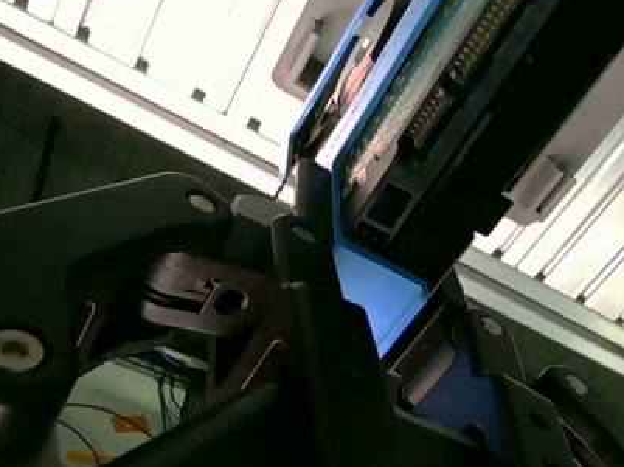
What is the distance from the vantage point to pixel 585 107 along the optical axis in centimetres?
39.2

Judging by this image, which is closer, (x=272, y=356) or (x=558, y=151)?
(x=272, y=356)

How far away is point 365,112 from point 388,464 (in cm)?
10.3

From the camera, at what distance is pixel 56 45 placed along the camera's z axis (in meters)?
0.40

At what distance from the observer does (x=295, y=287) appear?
0.317 feet

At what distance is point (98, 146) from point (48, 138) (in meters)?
0.10

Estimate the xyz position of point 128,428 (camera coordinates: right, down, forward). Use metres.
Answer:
(-0.443, 0.471, 1.449)

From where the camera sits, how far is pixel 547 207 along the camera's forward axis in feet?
1.31

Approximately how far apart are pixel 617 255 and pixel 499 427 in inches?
15.89

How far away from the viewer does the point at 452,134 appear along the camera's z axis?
0.12 metres

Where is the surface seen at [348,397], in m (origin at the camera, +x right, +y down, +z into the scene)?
(0.005, 0.022, 0.080)

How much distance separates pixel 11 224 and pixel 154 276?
0.03 metres

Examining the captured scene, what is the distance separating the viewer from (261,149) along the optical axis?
0.42 m

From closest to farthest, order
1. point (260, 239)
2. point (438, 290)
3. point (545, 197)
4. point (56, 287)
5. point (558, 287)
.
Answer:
point (56, 287) < point (260, 239) < point (438, 290) < point (545, 197) < point (558, 287)

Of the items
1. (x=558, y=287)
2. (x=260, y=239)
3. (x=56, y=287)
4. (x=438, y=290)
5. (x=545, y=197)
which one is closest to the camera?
(x=56, y=287)

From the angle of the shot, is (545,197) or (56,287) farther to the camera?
(545,197)

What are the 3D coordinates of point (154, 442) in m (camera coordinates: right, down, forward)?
(-0.018, 0.024, 0.068)

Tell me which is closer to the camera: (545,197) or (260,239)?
(260,239)

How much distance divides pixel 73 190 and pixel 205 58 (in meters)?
1.03

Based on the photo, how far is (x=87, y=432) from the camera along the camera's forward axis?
1.46m

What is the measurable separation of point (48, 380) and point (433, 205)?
0.278 feet

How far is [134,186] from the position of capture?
0.10m

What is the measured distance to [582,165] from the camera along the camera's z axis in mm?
416
